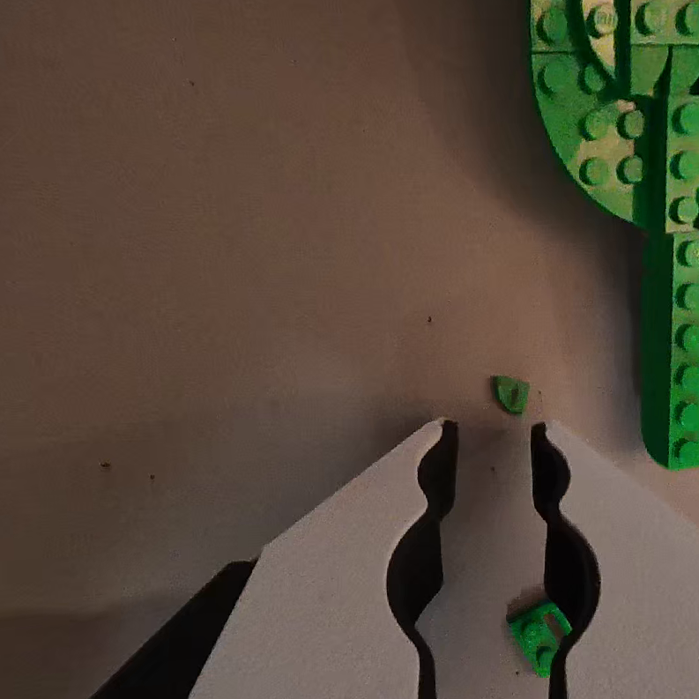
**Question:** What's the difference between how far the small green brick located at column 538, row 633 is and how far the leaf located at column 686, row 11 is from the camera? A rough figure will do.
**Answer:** about 22 mm

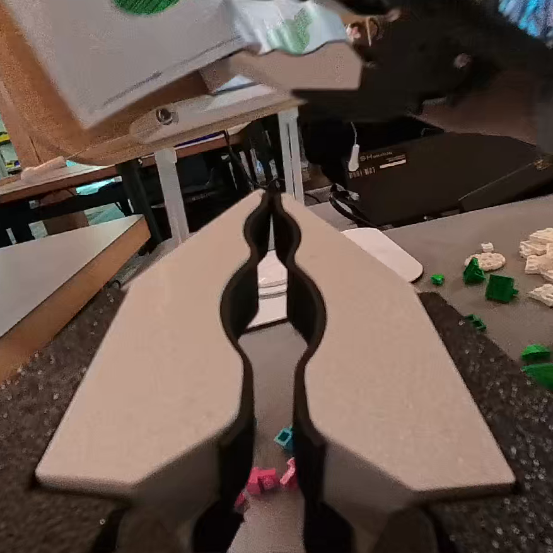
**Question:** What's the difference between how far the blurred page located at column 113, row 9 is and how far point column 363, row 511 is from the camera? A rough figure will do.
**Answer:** about 206 mm

